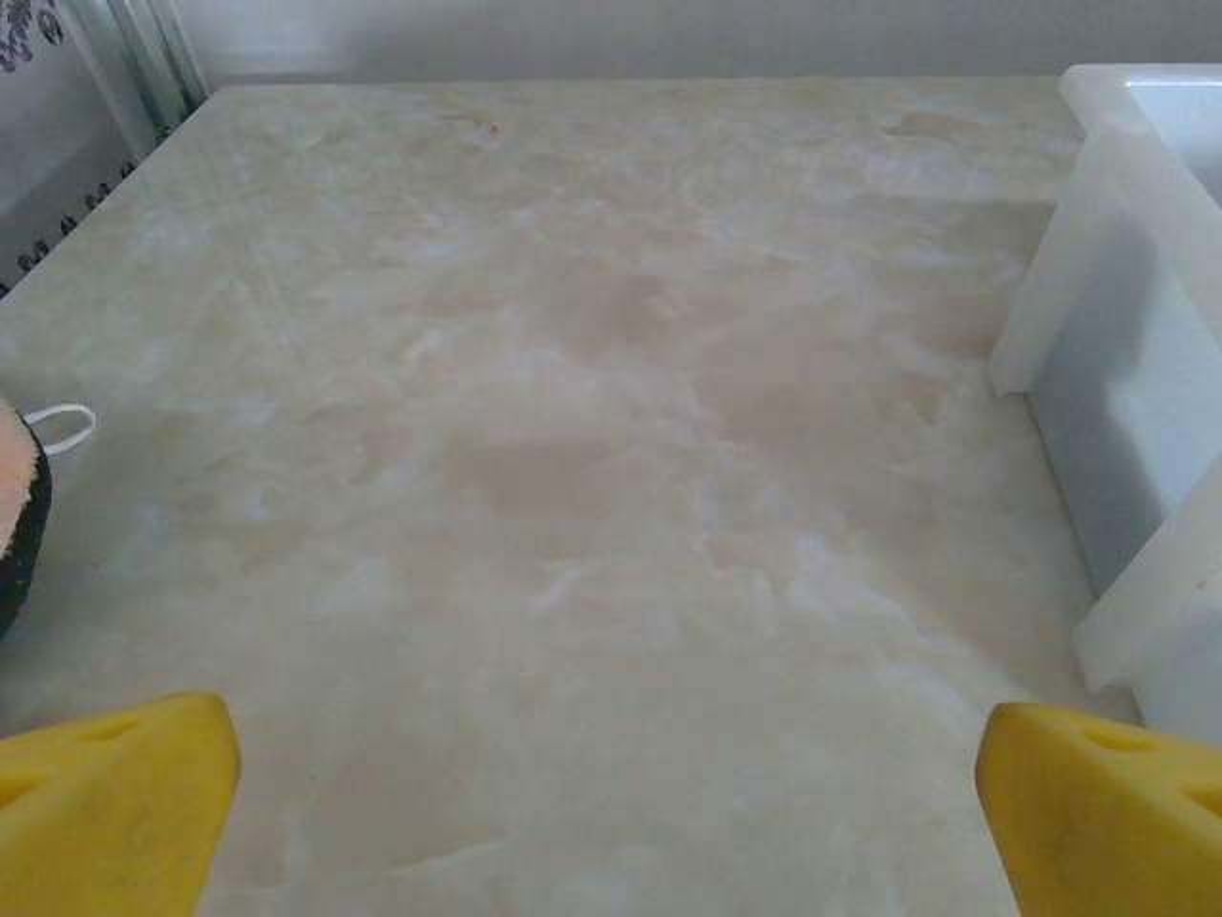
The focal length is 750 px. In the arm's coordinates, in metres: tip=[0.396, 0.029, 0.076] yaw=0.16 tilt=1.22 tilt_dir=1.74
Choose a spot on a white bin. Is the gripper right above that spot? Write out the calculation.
White bin: pixel (1114, 329)
Where the gripper would land: (609, 886)
Error right in the picture: about 0.117 m
Error up in the picture: about 0.104 m
Picture right, in the arm's axes = (cos(yaw), sin(yaw)) = (cos(0.16), sin(0.16)) = (0.987, 0.159)
Picture up, in the arm's axes = (-sin(yaw), cos(yaw)) = (-0.159, 0.987)
Move = error right * picture right + error up * picture up = 0.117 * (0.987, 0.159) + 0.104 * (-0.159, 0.987) = (0.099, 0.121) m
Target = tip + move = (0.396, 0.029) + (0.099, 0.121) = (0.495, 0.150) m
Length of the move = sqrt(0.099^2 + 0.121^2) = 0.156 m
Lined up (within 0.02 m)? 0.156 >= 0.02, so no
